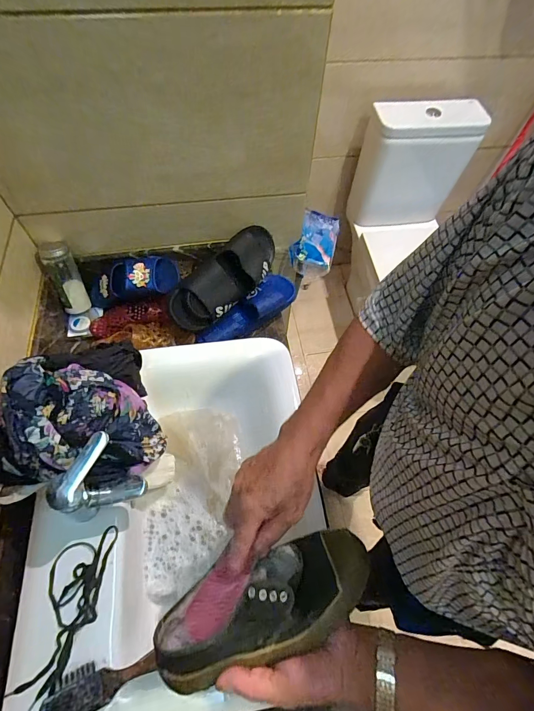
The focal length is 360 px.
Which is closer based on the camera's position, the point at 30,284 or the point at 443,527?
the point at 443,527

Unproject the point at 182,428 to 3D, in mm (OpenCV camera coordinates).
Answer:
(-171, 149, 719)

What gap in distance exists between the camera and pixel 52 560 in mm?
529

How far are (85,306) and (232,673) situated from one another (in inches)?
29.68

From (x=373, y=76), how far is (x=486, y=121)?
0.432 m

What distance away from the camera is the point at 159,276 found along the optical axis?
757 mm

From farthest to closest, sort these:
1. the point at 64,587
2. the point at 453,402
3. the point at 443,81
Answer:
the point at 443,81, the point at 64,587, the point at 453,402

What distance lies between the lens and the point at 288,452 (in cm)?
41.3

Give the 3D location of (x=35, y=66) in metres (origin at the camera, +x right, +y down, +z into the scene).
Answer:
(-0.331, -0.415, 0.509)

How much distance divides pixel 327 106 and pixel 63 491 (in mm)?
1297

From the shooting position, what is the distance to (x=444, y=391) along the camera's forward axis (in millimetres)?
300

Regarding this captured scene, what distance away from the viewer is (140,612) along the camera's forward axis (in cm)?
56.8

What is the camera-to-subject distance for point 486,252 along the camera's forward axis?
272mm

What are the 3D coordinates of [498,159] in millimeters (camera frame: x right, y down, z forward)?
(1047, -887, 1608)

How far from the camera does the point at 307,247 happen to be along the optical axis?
94.5 centimetres

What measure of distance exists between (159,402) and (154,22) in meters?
0.611

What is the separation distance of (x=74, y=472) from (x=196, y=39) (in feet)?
2.162

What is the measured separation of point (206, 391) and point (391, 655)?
499mm

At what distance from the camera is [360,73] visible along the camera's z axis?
3.719 feet

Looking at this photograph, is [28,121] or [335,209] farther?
[335,209]

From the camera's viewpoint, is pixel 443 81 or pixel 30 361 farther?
pixel 443 81

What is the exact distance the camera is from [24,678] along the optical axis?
46.7 cm

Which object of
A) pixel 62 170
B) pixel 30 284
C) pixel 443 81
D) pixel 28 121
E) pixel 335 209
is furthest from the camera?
pixel 335 209
